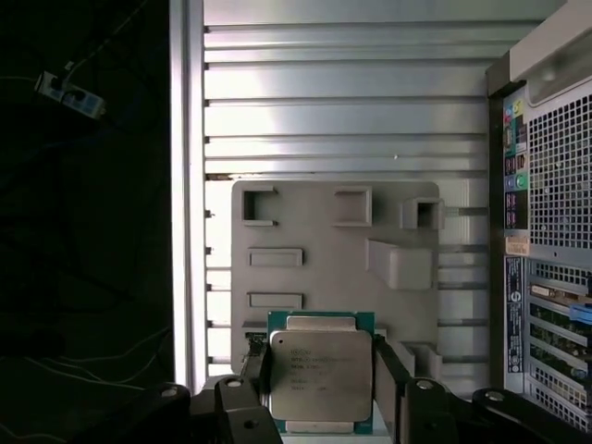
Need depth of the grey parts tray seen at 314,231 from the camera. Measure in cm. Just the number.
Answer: 38.5
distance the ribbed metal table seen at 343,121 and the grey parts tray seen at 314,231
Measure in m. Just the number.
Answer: 0.122
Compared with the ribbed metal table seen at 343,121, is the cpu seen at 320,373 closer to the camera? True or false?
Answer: True
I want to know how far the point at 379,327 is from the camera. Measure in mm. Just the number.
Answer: 386
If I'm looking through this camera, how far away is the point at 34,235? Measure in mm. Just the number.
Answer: 1232
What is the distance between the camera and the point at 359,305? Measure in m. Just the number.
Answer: 0.386
